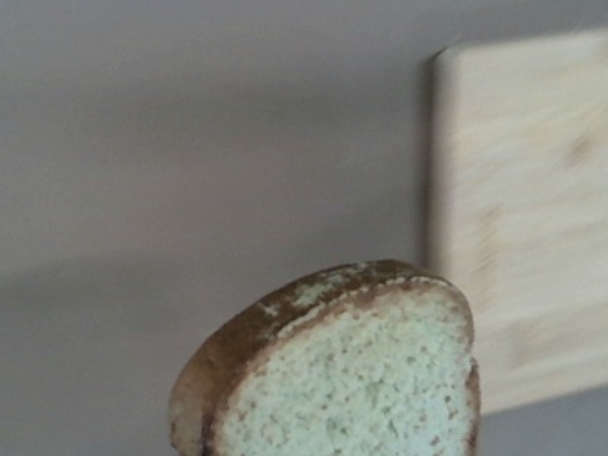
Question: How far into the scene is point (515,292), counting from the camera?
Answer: I'd say 14.8 in.

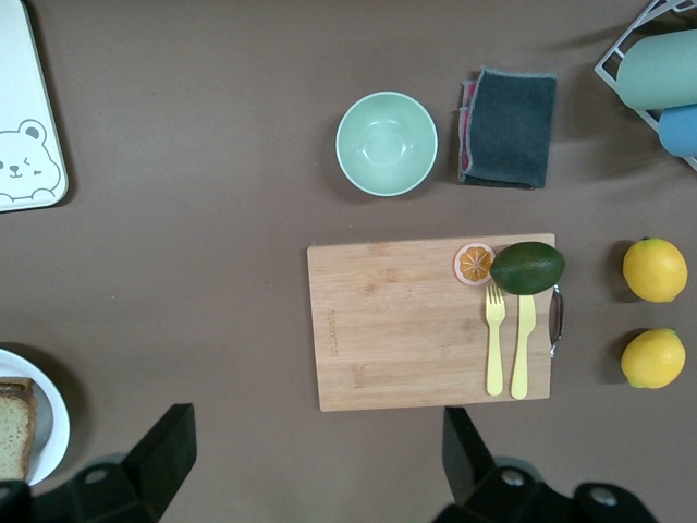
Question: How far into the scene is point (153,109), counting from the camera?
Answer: I'd say 21.5 in.

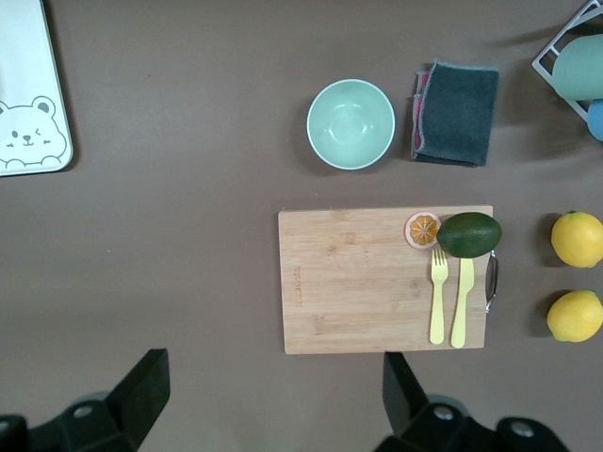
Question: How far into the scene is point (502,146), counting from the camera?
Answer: I'd say 21.7 in.

